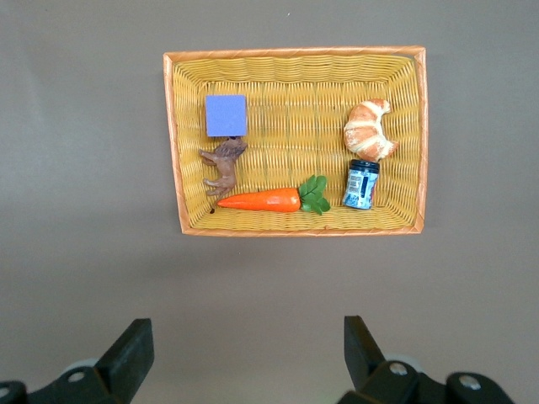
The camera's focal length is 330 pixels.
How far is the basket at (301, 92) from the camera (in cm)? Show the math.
Real span ≈ 39.5 cm
Edge pixels: (171, 146), (427, 139)
Span in the image = √((427 − 171)² + (146 − 139)²) = 256 px
Depth = focal length × real span / span in the image = 330 × 39.5 / 256 = 50.9 cm
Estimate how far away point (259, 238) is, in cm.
59.3
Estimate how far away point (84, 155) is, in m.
0.58
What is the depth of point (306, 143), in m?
0.56
